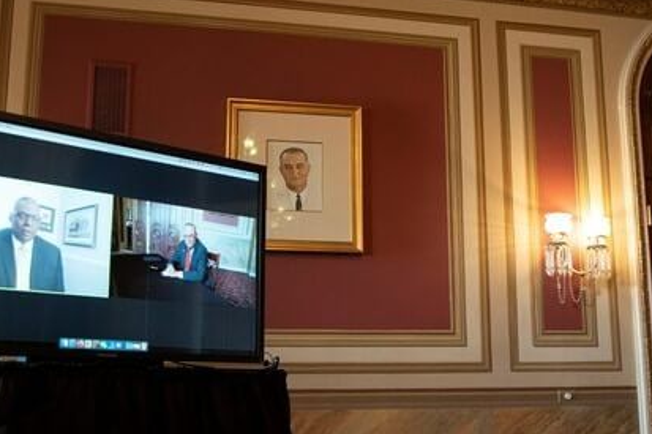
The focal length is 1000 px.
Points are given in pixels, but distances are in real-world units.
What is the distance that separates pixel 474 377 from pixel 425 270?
0.61 m

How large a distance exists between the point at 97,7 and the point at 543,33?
96.5 inches

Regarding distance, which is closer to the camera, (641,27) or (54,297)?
(54,297)

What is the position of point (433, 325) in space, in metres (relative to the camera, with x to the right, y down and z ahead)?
(0.56, 0.56, 5.16)

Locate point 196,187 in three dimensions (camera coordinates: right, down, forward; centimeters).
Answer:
(-41, -10, 321)

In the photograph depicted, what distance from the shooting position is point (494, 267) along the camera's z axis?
5.28 meters

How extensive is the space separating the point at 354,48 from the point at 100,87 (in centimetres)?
134

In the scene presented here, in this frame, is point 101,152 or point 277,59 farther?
point 277,59

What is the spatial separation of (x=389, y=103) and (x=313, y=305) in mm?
1174

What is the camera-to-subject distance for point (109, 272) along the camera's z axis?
9.60ft

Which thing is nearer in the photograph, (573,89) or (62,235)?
(62,235)

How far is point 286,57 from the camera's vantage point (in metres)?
5.30

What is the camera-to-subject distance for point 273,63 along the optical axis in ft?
17.3

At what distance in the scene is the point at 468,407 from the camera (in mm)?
5106

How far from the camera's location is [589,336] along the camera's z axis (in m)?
5.30

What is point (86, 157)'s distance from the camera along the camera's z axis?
2.95 metres

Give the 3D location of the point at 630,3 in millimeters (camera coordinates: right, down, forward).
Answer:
(1801, -1261, 5782)

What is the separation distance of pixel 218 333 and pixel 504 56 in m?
3.02

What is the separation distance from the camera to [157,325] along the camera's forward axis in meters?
3.01

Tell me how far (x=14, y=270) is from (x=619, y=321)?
357cm

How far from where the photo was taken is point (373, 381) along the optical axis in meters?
5.02
